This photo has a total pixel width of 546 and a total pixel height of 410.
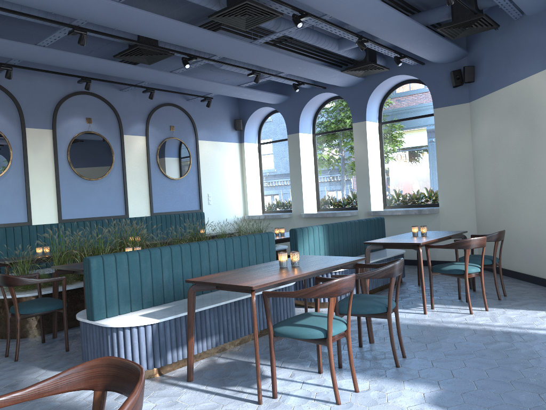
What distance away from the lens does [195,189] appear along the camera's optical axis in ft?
32.7

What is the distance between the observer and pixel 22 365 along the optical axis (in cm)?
412

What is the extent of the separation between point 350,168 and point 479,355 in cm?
634

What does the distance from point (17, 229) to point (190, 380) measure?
5.03 metres

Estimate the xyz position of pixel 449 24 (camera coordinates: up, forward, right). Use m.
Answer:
(2.29, 6.02, 2.25)

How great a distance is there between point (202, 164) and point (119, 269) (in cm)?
645

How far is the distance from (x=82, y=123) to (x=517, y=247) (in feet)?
23.4

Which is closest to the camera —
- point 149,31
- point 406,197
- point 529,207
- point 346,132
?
point 149,31

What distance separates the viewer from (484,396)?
294cm

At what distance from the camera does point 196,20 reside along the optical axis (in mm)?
6673

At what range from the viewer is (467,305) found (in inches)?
208

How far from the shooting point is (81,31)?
5.52 meters

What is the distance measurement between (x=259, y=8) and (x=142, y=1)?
1.72 meters

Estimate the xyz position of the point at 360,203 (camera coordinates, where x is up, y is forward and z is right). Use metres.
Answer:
(0.04, 9.03, 1.68)

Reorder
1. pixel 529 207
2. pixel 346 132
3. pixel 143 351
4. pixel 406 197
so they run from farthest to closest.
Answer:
pixel 346 132
pixel 406 197
pixel 529 207
pixel 143 351

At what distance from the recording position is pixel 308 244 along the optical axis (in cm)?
580

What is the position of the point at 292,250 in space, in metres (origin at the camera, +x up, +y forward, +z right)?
(-0.54, 5.68, 0.24)

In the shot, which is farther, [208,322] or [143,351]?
[208,322]

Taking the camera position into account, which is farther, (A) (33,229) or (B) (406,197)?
(B) (406,197)

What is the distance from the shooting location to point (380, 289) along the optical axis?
20.8 feet

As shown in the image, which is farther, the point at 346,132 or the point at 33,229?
the point at 346,132

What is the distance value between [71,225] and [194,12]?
3998 millimetres

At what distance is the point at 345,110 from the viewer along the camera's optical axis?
383 inches
